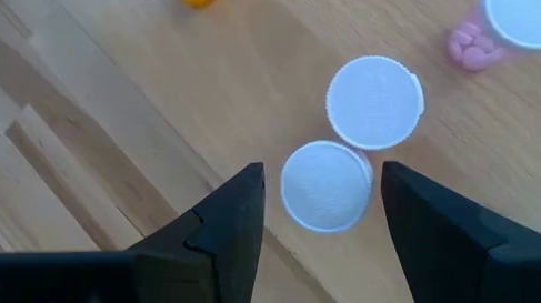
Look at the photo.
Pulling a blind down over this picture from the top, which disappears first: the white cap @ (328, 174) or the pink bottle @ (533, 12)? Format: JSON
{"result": "the pink bottle"}

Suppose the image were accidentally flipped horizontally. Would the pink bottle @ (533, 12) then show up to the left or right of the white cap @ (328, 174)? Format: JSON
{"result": "left"}

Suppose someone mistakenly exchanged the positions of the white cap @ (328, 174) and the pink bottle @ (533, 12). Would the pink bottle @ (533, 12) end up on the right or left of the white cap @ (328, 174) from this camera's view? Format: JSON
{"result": "left"}

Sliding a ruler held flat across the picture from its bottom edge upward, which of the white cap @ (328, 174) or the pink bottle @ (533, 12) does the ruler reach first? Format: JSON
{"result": "the white cap"}

